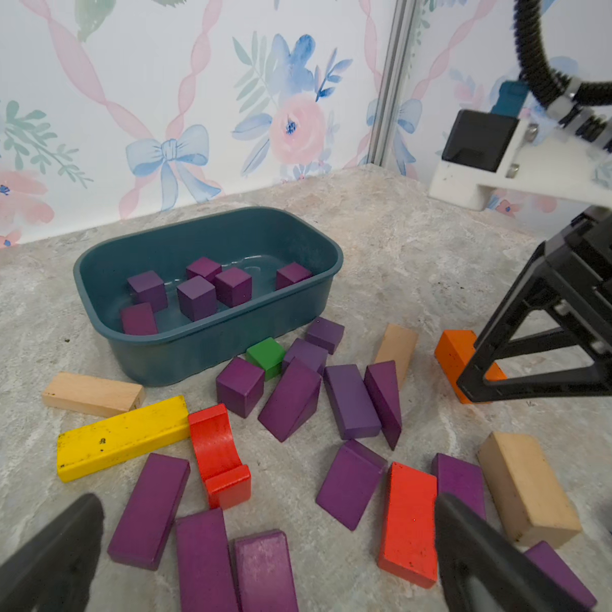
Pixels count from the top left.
Prompt: To tow the yellow bar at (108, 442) toward the nearer side edge of the picture, do you pull it right?
Response: No

Prompt: In a horizontally flipped copy of this photo, which side of the red block at (227, 477) would the yellow bar be on: left or right?
Response: Right

